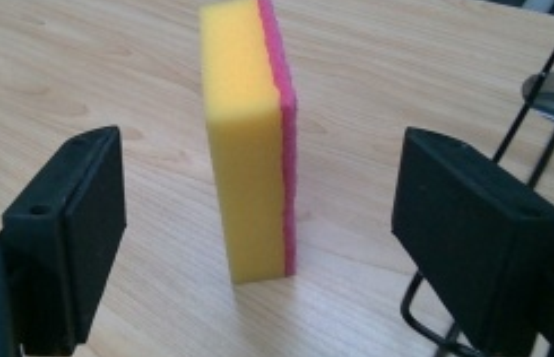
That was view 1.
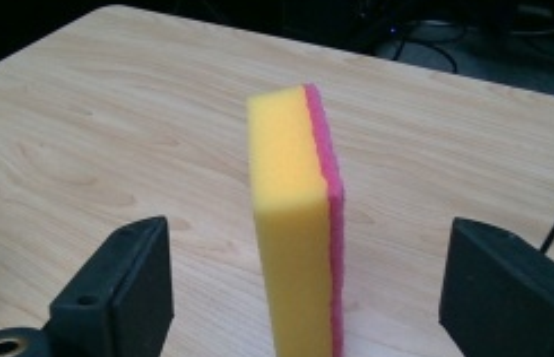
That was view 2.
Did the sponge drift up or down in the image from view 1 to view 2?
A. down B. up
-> A
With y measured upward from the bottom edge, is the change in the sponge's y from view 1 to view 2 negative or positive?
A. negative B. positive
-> A
